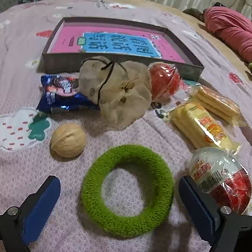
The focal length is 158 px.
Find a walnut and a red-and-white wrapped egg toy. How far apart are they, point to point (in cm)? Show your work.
Walnut: pixel (68, 140), depth ≈ 13.6 cm
Red-and-white wrapped egg toy: pixel (221, 180), depth ≈ 9.6 cm
Difference in the image plane ≈ 12.5 cm
Depth difference = 13.6 - 9.6 = 4.0 cm
Straight-line distance = √(difference in the image plane² + depth difference²) = √(12.5² + 4.0²) = 13.1 cm
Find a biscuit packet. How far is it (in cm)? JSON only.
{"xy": [216, 103], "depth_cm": 20.2}
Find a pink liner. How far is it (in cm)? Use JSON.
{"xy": [121, 43], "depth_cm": 31.6}
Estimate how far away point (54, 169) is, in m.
0.13
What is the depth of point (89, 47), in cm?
28.5
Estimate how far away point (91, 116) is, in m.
0.17
